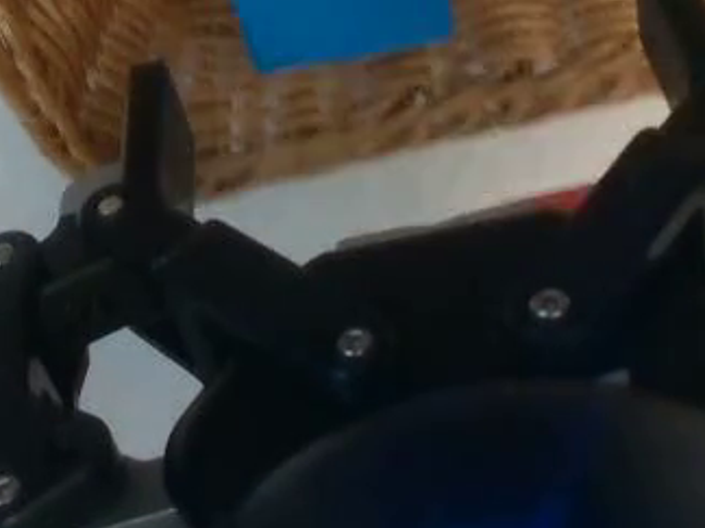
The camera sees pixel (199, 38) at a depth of 361 millimetres.
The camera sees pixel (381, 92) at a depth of 338 millimetres.
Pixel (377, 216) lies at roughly 423 millimetres from the camera.
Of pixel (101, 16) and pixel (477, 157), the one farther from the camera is pixel (477, 157).
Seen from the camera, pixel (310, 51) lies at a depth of 313 millimetres.
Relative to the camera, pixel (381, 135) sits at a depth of 334 millimetres.
